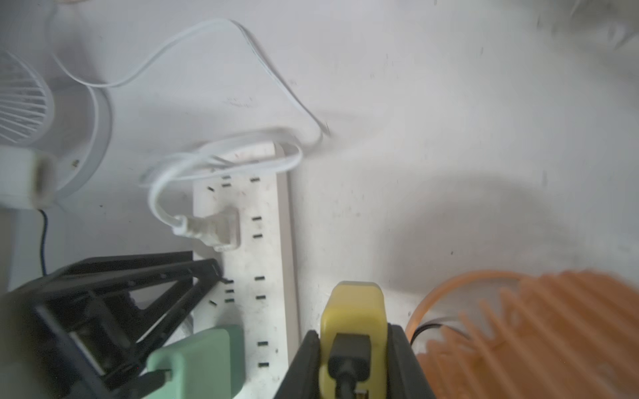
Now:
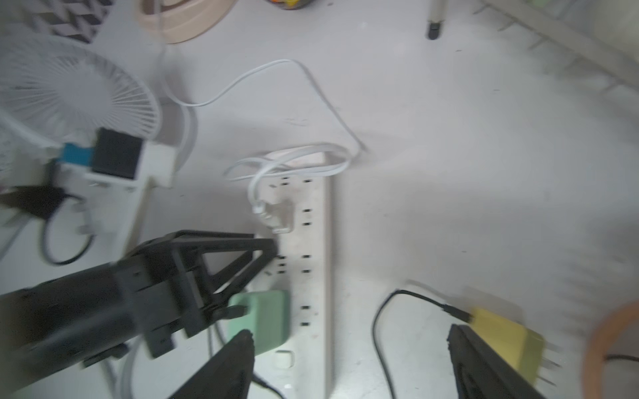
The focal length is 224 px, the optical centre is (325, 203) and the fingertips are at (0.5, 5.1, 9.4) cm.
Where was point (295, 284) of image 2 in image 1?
[248, 314]
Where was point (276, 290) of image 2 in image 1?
[221, 329]
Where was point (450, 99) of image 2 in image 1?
[428, 65]
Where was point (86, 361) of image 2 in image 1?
out of view
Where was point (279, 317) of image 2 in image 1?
[226, 364]
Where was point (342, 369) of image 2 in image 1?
out of view
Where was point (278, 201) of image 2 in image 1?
[217, 209]
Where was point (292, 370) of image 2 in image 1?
out of view
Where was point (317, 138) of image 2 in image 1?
[268, 122]
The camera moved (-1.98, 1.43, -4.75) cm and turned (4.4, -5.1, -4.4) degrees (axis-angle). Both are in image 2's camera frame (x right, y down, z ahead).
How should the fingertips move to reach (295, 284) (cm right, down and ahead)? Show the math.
In image 1: (248, 314)
Lens distortion: small
Without the rotation = (248, 314) rotated by (-4.4, 5.1, 4.4) degrees = (258, 327)
Shift in y = 327 - 284 = 43 px
Pixels from centre = 327 - 203 = 124 px
Depth = (focal length * move down - pixels from centre * move ahead) / shift = (224 * 1.43 - 124 * (-4.75)) / 43 = (320.32 - (-589)) / 43 = 909.32 / 43 = 21.1 cm
Right of the camera ≈ -2.8 cm
Down from the camera ≈ 7.1 cm
From the fingertips = (right, down, depth) - fingertips = (-2.8, 7.1, 21.1) - (0.5, 5.1, 9.4) = (-3.3, 2.0, 11.7) cm
Is that point where the fingertips would close? no
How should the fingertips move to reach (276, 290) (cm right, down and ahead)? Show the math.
In image 1: (221, 329)
Lens distortion: small
Without the rotation = (221, 329) rotated by (-4.4, 5.1, 4.4) degrees = (230, 339)
Shift in y = 339 - 290 = 49 px
Pixels from centre = 339 - 203 = 136 px
Depth = (focal length * move down - pixels from centre * move ahead) / shift = (224 * 1.43 - 136 * (-4.75)) / 49 = (320.32 - (-646)) / 49 = 966.32 / 49 = 19.7 cm
Right of the camera ≈ -4.3 cm
Down from the camera ≈ 7.1 cm
From the fingertips = (right, down, depth) - fingertips = (-4.3, 7.1, 19.7) - (0.5, 5.1, 9.4) = (-4.8, 2.0, 10.3) cm
Is that point where the fingertips would close? no
